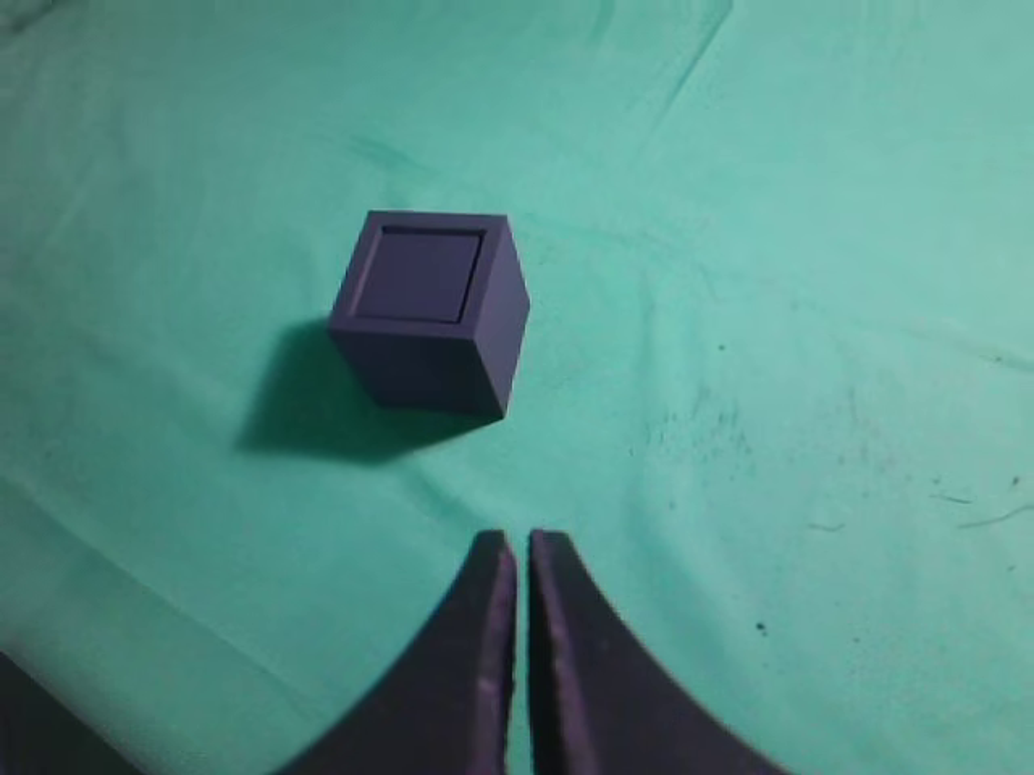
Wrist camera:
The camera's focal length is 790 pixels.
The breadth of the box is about 11.3 cm.
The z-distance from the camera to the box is 42.4 cm.
